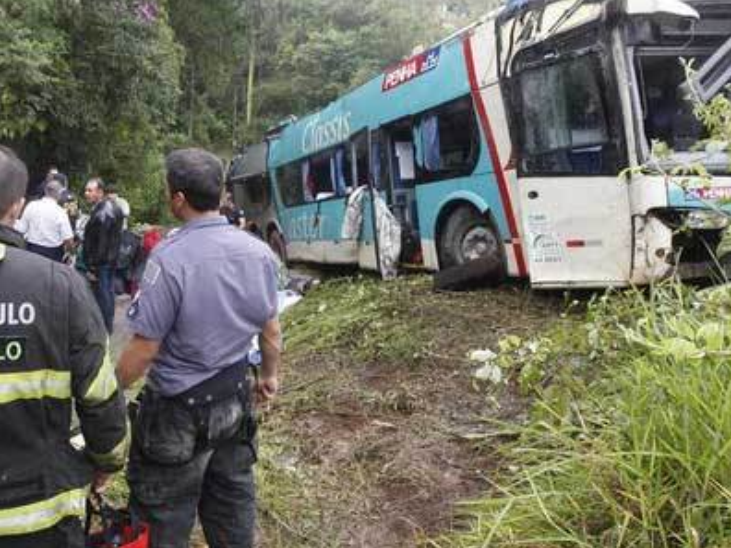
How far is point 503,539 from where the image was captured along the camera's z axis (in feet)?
7.18

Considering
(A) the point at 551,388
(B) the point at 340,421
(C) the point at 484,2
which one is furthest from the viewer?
(C) the point at 484,2

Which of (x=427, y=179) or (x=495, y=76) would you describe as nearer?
(x=495, y=76)

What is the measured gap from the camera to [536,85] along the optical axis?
17.7ft

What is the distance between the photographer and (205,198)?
78.0 inches

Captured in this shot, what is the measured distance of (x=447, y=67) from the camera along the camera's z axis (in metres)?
6.56

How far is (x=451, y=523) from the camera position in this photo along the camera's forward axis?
8.78ft

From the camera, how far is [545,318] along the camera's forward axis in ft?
16.7

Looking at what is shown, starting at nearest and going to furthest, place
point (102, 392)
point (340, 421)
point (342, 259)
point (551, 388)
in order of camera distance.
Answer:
point (102, 392), point (551, 388), point (340, 421), point (342, 259)

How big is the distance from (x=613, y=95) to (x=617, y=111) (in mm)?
123

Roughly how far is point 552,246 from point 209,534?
12.3 ft

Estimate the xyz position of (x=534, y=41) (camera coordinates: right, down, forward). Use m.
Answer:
(1.34, -1.93, 5.39)

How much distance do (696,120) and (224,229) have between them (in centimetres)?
415

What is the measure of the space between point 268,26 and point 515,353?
27546mm

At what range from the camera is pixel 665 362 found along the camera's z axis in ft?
7.78

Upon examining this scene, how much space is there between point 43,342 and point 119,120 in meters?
12.5

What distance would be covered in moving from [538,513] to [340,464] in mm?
1277

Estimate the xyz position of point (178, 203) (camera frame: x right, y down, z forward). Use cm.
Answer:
(-64, -24, 204)

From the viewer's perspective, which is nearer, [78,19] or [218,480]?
[218,480]

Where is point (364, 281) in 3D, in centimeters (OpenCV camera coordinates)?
(-7, 8, 804)

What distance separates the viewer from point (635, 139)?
474 cm

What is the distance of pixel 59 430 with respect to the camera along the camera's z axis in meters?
1.58

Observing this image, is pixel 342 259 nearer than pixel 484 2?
Yes
